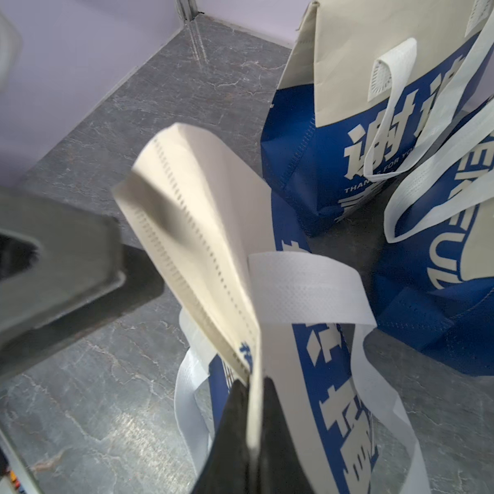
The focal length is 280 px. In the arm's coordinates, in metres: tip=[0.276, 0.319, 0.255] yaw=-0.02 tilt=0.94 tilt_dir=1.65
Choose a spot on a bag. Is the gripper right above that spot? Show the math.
Bag: at (349, 114)
Spot straight below the gripper: (250, 398)
Gap right in the picture ≈ 0.068 m
Gap up in the picture ≈ 0.174 m
Picture right, in the arm's axes = (cos(yaw), sin(yaw)) = (cos(-0.02), sin(-0.02)) = (1.000, -0.020)
Picture up, in the arm's axes = (-sin(yaw), cos(yaw)) = (0.020, 1.000)
Move = gap right × picture right + gap up × picture up = 0.068 × (1.000, -0.020) + 0.174 × (0.020, 1.000) = (0.071, 0.173) m
New position = tip + move = (0.276, 0.319) + (0.071, 0.173) = (0.347, 0.492) m
Distance to move = √(0.071² + 0.173²) = 0.187 m
Lined up (within 0.02 m)? 0.187 ≥ 0.02, so no
